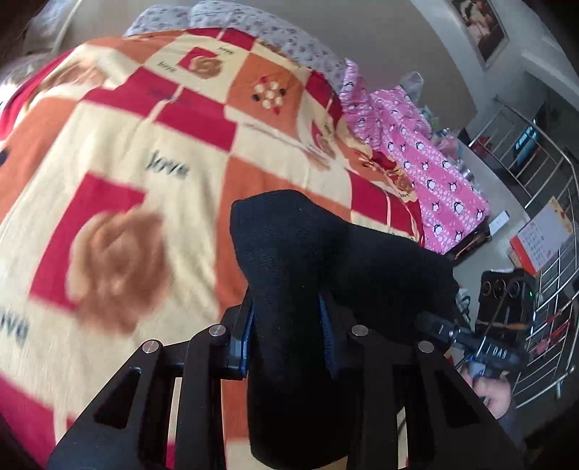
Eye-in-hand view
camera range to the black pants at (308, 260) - 11 cm.
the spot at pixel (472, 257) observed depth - 136 cm.
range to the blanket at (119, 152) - 20 cm.
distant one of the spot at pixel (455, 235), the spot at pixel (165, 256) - The spot at pixel (455, 235).
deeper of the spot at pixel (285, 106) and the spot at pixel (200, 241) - The spot at pixel (285, 106).
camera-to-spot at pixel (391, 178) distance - 103 cm.
